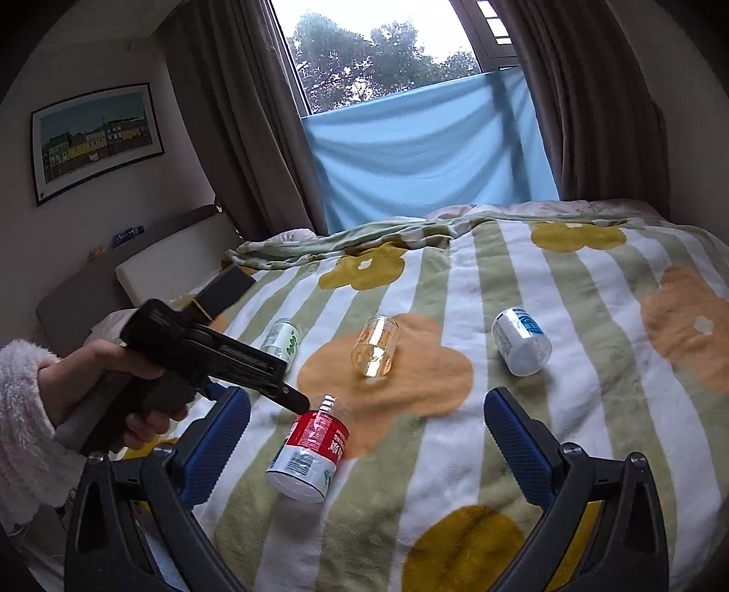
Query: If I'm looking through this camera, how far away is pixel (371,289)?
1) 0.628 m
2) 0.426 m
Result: 1)
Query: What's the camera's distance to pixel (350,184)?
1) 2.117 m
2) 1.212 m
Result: 2)
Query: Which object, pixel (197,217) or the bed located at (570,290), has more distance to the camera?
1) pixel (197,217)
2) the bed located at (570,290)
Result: 1)
